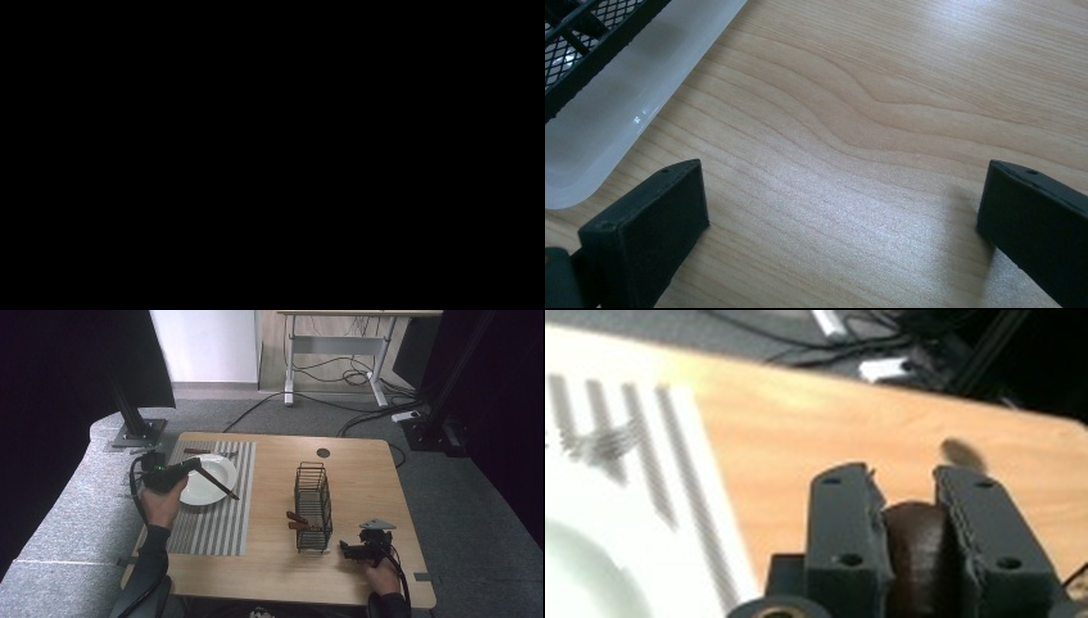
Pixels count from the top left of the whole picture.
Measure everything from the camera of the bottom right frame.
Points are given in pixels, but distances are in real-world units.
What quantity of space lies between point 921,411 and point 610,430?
11.79 inches

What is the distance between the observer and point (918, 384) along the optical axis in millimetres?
2026

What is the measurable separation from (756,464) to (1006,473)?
26.2 cm

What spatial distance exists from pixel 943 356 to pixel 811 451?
5.672ft

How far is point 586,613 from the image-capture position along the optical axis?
12.20 inches

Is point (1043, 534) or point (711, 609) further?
point (1043, 534)

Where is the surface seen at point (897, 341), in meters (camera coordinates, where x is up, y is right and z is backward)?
(0.386, 0.263, -2.159)

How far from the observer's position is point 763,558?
1.315 feet

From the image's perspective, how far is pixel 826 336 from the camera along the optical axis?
2042 millimetres

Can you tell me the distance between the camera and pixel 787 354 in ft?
6.11

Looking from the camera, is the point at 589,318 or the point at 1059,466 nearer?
the point at 1059,466

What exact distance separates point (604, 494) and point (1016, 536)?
279 millimetres

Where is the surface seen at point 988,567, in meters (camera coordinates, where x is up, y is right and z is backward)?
(-0.013, 0.022, -0.082)

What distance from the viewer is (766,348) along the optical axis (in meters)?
1.84

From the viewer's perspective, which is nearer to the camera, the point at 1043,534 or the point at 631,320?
the point at 1043,534

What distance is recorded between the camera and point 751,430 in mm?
486

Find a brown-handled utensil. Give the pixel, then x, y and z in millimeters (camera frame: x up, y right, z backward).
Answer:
(916, 558), at (-14, 15, -97)

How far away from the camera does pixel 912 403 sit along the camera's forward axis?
622 mm
